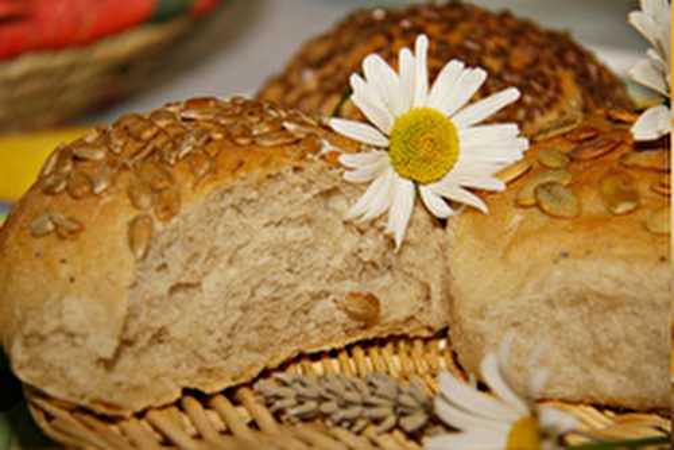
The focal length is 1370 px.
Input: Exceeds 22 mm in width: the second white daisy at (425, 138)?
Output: yes
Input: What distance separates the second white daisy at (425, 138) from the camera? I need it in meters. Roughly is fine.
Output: around 0.31 m
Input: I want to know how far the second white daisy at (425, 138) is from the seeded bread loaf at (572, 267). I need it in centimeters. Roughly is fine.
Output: around 5 cm
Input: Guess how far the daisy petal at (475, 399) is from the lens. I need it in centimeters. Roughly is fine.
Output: around 27 cm
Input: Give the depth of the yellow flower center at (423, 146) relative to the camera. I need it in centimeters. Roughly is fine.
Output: around 31 cm
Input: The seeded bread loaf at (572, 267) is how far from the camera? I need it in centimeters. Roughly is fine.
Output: around 30 cm
